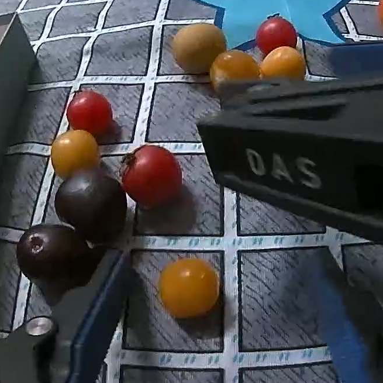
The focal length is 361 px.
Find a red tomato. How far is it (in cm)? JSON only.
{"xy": [151, 175], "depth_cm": 12.4}
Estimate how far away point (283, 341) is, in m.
0.11
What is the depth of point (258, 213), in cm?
13.6
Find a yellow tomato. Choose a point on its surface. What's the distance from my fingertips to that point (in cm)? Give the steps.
Where the fingertips would meet: pixel (217, 256), depth ≈ 13.1 cm
Yellow tomato: pixel (189, 287), depth ≈ 10.6 cm
Forward = object depth - fingertip depth = 10.6 - 13.1 = -2.5 cm
Right of the fingertips ≈ -0.9 cm
Down from the fingertips ≈ 0.4 cm
Total distance = sqrt(forward^2 + right^2 + down^2) = sqrt((-2.5)^2 + (-0.9)^2 + 0.4^2) = 2.7 cm
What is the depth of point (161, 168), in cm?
12.5
